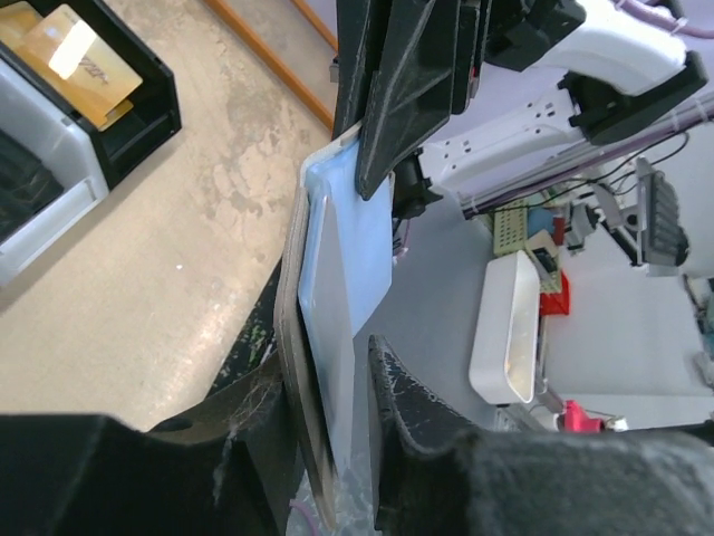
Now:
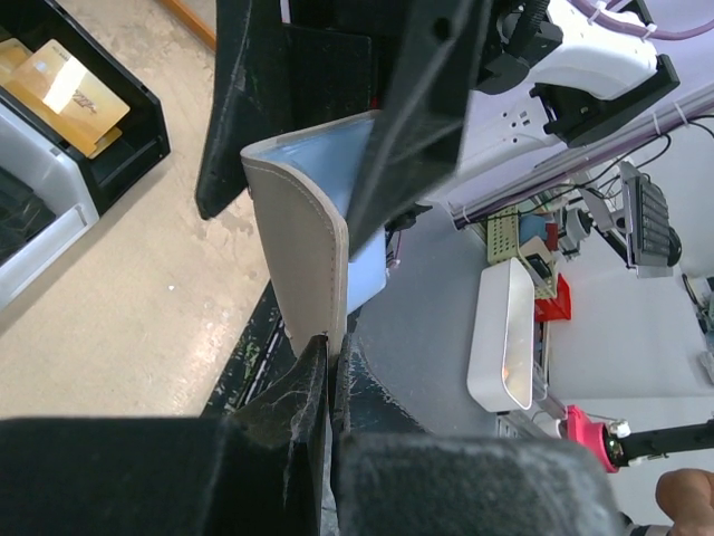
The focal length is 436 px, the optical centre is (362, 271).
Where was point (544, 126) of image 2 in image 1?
[569, 119]
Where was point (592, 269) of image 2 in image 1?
[595, 265]
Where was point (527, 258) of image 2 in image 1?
[533, 251]
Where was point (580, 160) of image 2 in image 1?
[595, 154]
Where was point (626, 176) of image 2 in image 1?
[641, 173]
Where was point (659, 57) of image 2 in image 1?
[688, 53]
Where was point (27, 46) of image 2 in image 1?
[37, 10]
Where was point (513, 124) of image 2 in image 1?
[538, 115]
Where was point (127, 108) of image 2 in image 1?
[140, 80]
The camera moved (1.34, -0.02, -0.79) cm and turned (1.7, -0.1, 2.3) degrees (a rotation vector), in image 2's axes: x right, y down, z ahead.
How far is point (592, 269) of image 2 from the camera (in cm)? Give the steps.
In image 1: (595, 265)
Lens distortion: small
With the camera's turn undone = (595, 265) rotated by (-1.7, 0.1, -2.3) degrees = (596, 269)
Disparity in x = 596 - 592 = 4 px, too small to triangulate
Depth by eye ~ 339.2 cm
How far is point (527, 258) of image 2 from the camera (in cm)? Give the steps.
In image 1: (533, 251)
Lens distortion: small
With the camera's turn undone = (533, 251) rotated by (-1.7, 0.1, -2.3) degrees = (533, 257)
Disparity in x = 533 - 527 = 6 px, too small to triangulate
Depth by eye ~ 102.1 cm
